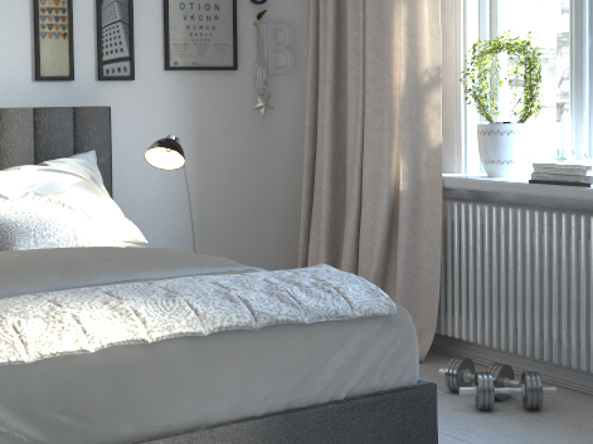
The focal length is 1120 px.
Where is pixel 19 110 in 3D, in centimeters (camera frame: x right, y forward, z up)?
(-109, 435, 44)

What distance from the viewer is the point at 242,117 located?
16.8 feet

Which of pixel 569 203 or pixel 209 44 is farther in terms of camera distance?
pixel 209 44

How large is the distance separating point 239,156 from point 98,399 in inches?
111

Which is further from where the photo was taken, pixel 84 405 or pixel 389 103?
pixel 389 103

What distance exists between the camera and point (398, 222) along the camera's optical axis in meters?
4.59

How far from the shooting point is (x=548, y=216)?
4009 mm

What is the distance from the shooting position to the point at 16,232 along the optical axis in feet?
12.1

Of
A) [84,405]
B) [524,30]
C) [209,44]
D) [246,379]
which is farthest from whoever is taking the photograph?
[209,44]

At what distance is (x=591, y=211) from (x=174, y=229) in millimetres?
1878

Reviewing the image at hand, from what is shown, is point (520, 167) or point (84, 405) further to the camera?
point (520, 167)

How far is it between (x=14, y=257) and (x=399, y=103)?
6.09ft

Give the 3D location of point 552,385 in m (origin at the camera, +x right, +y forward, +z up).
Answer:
(0.94, 4.16, -0.60)

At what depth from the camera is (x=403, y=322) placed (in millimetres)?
2920

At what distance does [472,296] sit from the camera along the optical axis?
14.3ft

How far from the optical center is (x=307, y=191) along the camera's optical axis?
496 cm

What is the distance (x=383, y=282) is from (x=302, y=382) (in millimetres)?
1918

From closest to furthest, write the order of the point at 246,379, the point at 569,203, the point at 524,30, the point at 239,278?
the point at 246,379
the point at 239,278
the point at 569,203
the point at 524,30

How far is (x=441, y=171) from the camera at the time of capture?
14.4 feet

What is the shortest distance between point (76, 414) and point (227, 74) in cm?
289

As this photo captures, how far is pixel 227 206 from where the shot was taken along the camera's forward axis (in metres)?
5.11

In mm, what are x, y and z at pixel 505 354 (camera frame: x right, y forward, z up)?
(817, 4416, -514)

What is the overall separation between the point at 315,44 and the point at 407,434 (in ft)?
7.91
